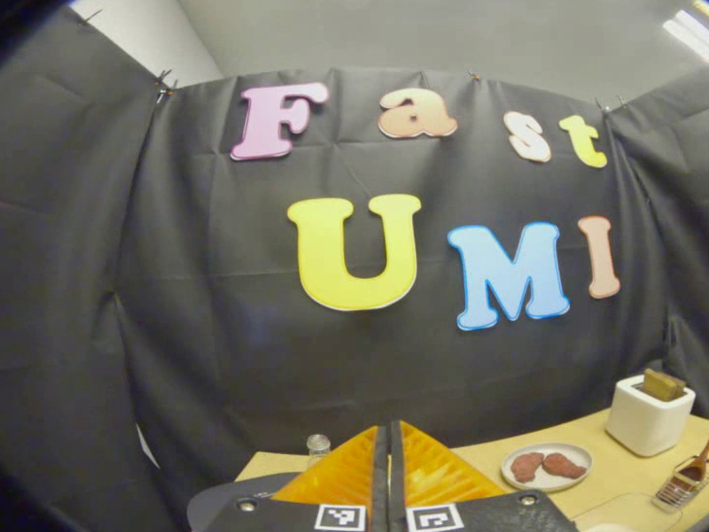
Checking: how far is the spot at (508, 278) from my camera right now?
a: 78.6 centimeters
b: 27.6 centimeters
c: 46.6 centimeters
a

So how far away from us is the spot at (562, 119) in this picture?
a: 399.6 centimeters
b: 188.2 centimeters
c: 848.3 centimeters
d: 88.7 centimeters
d

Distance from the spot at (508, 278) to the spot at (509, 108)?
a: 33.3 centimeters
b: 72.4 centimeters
b

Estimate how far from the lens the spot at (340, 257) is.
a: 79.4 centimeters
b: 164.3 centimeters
a

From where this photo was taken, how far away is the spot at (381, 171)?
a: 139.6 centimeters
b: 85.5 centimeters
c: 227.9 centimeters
b

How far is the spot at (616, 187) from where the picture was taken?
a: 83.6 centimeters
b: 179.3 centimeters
a

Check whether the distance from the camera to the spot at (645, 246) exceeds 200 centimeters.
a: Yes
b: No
b

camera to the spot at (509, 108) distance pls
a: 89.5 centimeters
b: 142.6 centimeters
a

